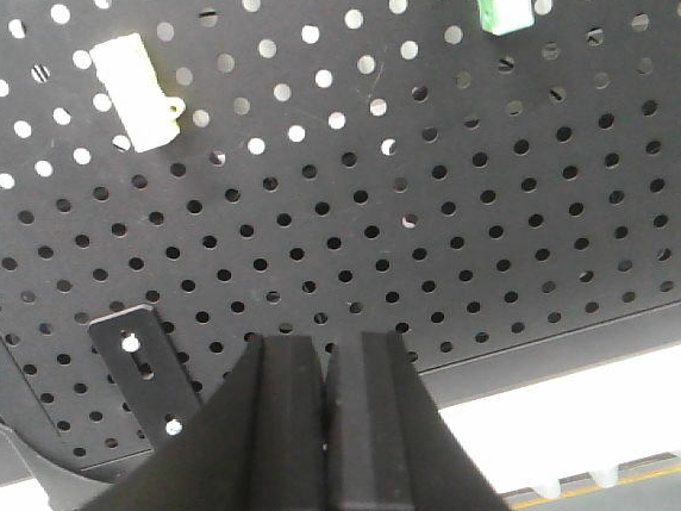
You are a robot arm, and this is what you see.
Seen from the camera, point [66, 385] lies at a depth of 26 cm.
Seen from the camera, point [353, 290] lies at a depth of 24 cm.
Seen from the camera, point [227, 203] lies at a depth of 22 cm.
